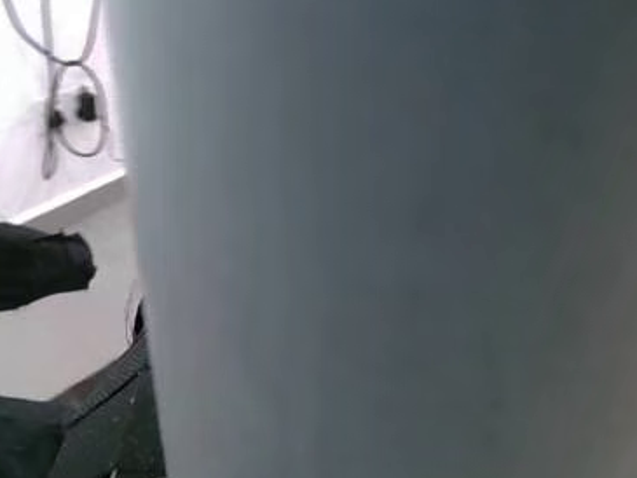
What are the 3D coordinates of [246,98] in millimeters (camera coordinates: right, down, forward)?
(-5, -9, 46)

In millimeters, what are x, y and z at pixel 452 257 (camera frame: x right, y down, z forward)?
(9, 1, 47)

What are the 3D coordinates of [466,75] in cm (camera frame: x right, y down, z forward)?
(0.9, -1.0, 4.3)

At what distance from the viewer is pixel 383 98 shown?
0.144ft

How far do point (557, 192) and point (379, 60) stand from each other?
1.4cm

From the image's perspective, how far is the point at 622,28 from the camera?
0.137ft

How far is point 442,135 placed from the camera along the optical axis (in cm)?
4.4

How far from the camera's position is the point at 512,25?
0.138ft

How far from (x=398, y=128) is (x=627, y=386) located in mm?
25

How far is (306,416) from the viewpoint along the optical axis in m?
0.055

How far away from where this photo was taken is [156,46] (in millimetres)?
49

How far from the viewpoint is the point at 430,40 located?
0.140 ft

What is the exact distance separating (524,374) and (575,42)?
0.075 feet

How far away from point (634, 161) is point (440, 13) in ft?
0.050

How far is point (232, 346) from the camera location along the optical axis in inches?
2.18

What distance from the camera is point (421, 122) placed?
1.74 inches

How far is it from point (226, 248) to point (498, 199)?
2.0cm
